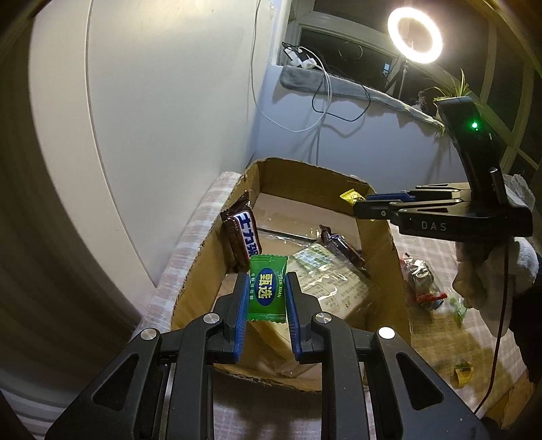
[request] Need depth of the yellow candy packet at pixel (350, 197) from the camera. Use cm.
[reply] Looks like 21.5 cm.
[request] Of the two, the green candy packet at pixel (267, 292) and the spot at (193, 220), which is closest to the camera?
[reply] The closer one is the green candy packet at pixel (267, 292).
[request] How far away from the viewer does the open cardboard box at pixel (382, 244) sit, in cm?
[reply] Approximately 20.7 cm.
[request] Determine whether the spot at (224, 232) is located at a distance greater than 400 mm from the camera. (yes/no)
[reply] No
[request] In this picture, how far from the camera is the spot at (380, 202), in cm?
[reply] The camera is 17.5 cm from the spot at (380, 202).
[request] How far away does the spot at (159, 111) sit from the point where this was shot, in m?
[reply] Roughly 0.141 m from the viewpoint.
